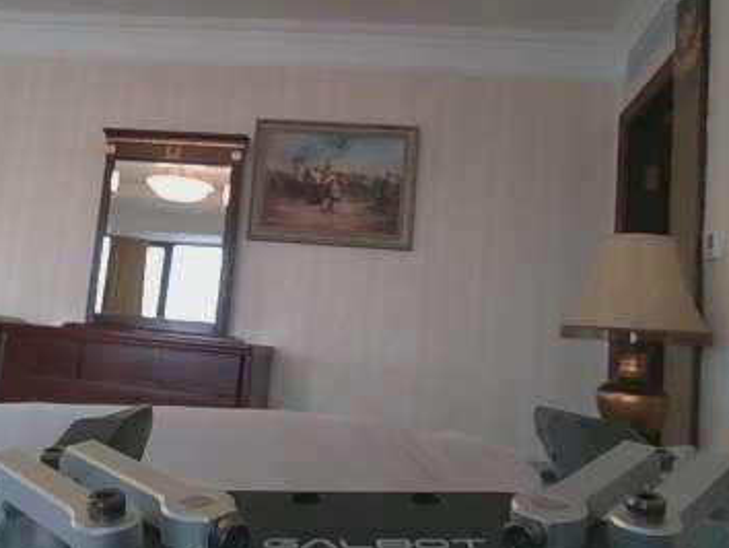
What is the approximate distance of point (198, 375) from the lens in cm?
326.7

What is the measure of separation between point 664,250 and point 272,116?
2051 mm

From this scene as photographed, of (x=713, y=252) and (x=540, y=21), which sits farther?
(x=540, y=21)

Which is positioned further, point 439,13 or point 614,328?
point 439,13

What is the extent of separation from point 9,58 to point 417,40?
204.8 cm

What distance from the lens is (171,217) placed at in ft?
12.37

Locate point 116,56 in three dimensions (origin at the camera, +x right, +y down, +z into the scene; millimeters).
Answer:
(-1231, -1080, 3885)

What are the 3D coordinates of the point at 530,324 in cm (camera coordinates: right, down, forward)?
(73.2, 22.1, 365.6)

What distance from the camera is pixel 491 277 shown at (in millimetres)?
3687

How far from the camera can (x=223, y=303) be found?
3698 mm

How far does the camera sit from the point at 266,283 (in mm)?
3745

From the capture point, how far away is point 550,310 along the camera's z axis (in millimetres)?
3656

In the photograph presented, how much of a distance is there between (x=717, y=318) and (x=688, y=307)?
0.299ft

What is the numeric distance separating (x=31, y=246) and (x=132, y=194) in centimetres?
56.7

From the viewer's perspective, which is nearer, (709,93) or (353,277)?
(709,93)

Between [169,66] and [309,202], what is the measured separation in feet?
3.23

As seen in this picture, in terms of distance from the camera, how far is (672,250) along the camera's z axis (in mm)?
2395

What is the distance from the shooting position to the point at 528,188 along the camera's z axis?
3716 mm

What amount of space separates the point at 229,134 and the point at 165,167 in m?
0.35

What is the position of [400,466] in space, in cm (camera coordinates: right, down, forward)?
(4.9, 26.7, 114.0)

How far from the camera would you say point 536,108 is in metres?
3.75
